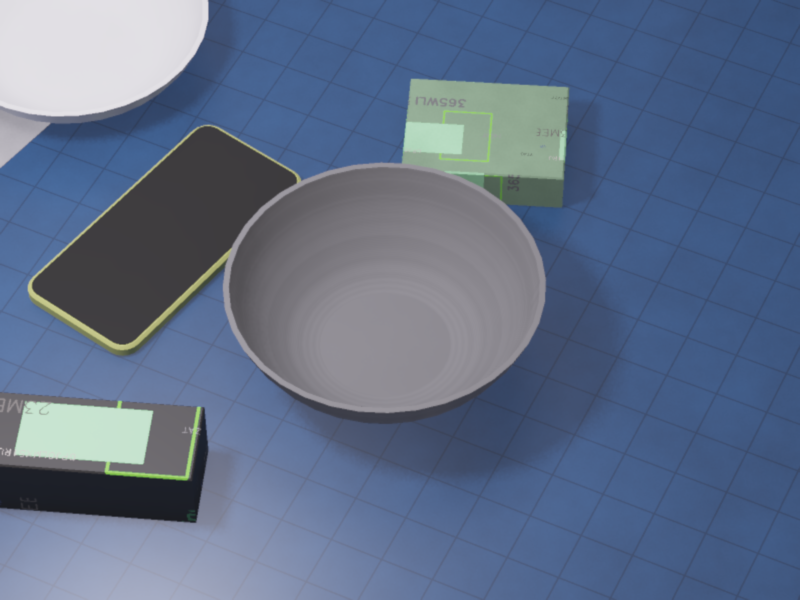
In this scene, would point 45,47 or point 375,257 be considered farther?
point 45,47

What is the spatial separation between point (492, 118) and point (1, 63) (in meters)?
0.284

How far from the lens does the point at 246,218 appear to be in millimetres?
1635

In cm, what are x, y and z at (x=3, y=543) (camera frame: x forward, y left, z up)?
(151.2, 19.8, -12.2)

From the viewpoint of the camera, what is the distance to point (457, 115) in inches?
65.31

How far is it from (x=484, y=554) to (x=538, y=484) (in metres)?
0.051

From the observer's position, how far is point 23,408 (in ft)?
4.977

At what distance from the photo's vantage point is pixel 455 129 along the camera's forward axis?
5.421 ft

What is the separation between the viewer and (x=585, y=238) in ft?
5.365

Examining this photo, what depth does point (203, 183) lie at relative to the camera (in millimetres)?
1651

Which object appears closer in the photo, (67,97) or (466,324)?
(466,324)

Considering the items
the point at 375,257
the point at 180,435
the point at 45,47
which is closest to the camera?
the point at 180,435

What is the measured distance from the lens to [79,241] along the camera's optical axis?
162.5cm

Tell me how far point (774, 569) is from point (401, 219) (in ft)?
0.913

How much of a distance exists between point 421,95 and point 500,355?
0.610 feet

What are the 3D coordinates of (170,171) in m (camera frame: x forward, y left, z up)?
(1.656, 0.126, 0.070)

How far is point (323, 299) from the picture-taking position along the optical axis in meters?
1.602
